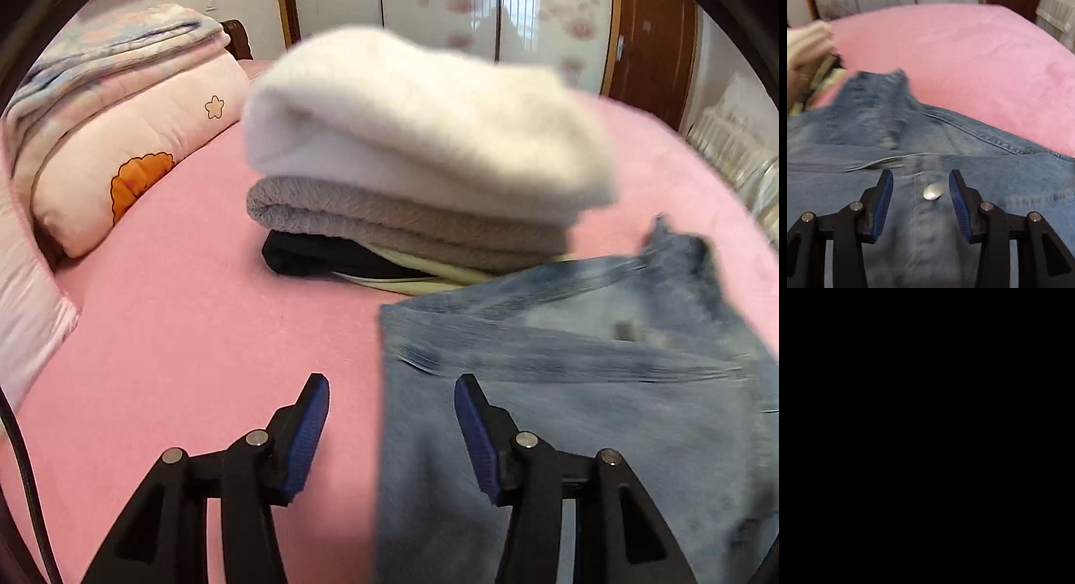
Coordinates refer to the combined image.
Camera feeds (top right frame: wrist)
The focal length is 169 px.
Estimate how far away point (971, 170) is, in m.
0.186
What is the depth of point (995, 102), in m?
0.262
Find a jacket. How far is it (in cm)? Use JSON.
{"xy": [975, 139], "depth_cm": 21.4}
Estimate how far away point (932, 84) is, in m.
0.310
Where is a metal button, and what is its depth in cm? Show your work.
Location: (932, 192)
Opposite edges: (922, 195), (942, 188)
Size in pixels = sqrt((942 - 922)^2 + (195 - 188)^2) = 21 px
Actual size: about 2.2 cm
Depth = focal length * actual size / size in pixels = 169 * 2.2 / 21 = 17.7 cm
